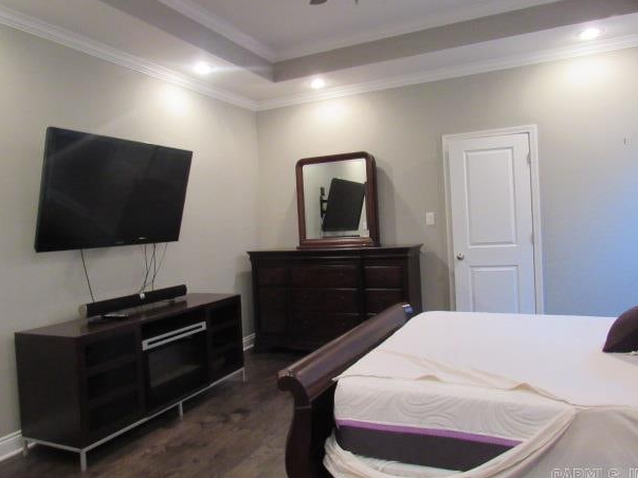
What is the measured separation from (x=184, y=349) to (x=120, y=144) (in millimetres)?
1506

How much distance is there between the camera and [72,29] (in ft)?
9.80

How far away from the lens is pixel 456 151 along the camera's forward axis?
4119 mm

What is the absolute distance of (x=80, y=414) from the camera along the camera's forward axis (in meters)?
2.44

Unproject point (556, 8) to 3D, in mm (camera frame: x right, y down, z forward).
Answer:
(1792, -1740, 3441)

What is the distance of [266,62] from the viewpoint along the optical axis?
4293mm

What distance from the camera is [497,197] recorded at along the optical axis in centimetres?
401

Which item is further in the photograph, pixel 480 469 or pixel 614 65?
pixel 614 65

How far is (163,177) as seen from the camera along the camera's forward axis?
11.1 feet

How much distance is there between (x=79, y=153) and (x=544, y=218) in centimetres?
361

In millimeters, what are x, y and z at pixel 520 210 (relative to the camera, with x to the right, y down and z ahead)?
(1744, -243, 3963)

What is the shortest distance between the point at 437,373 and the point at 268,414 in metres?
1.71

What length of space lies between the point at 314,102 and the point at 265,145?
28.7 inches

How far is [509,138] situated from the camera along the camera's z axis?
13.0 feet

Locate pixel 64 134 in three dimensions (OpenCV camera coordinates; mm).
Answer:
(-1468, -600, 2624)

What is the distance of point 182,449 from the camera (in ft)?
8.64

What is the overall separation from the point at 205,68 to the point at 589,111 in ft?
10.6

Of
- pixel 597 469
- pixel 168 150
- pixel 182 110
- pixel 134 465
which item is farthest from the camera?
pixel 182 110

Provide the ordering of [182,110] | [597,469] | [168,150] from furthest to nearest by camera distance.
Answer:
[182,110], [168,150], [597,469]

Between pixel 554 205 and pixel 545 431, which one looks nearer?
pixel 545 431

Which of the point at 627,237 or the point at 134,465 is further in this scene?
the point at 627,237

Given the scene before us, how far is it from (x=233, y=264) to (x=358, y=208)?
1375 mm

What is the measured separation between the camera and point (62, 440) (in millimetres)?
2499
